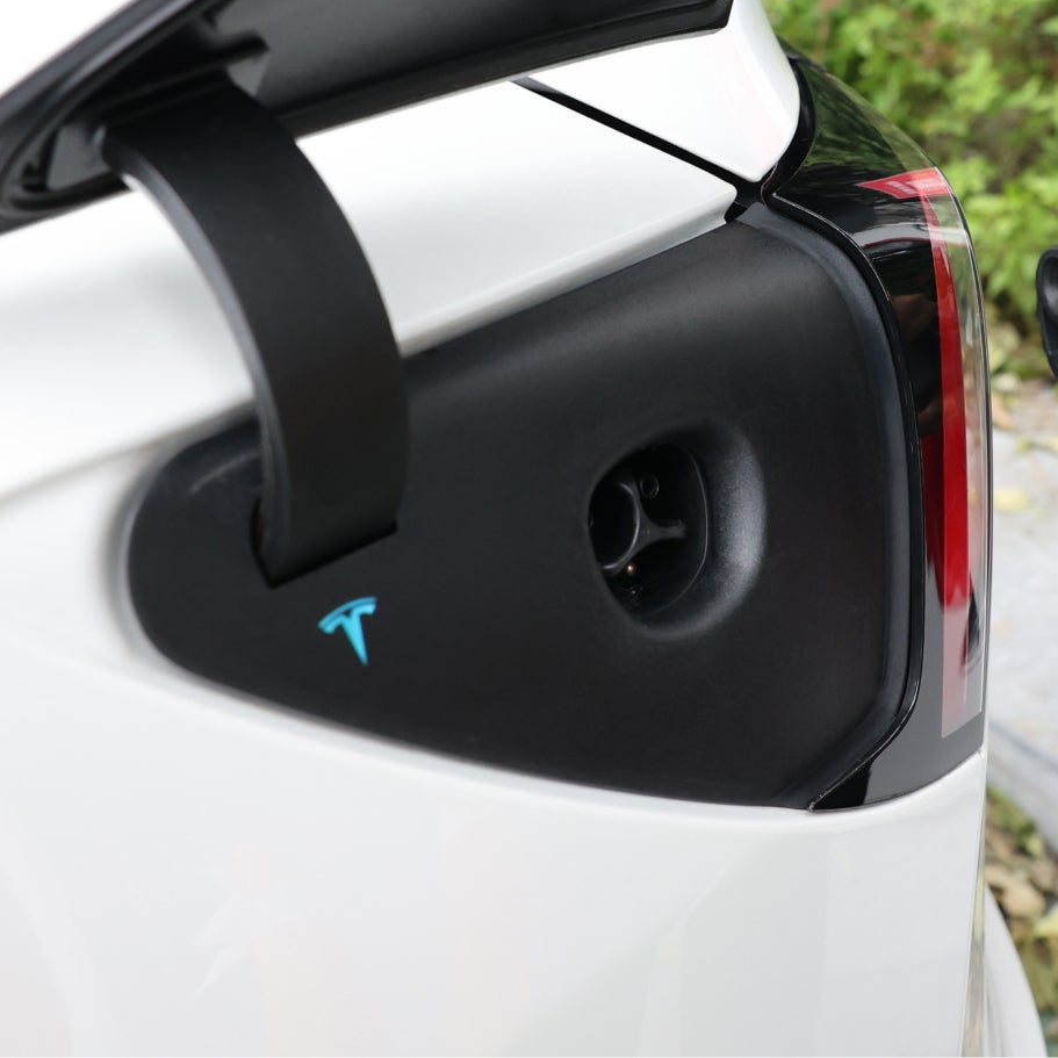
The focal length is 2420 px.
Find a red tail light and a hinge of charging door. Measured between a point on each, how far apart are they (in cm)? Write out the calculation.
Red tail light: pixel (957, 450), depth ~ 62.1 cm
Hinge of charging door: pixel (286, 318), depth ~ 46.9 cm
Gap across the image ~ 14.0 cm
Depth gap = 62.1 - 46.9 = 15.2 cm
Distance = sqrt(gap across the image**2 + depth gap**2) = sqrt(14.0**2 + 15.2**2) = 20.7 cm
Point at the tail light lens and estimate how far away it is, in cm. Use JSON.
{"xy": [941, 410], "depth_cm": 61.6}
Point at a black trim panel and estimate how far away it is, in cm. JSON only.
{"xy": [531, 554], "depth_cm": 53.7}
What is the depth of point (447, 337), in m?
0.529
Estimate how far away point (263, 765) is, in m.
0.489
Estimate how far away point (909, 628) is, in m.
0.618
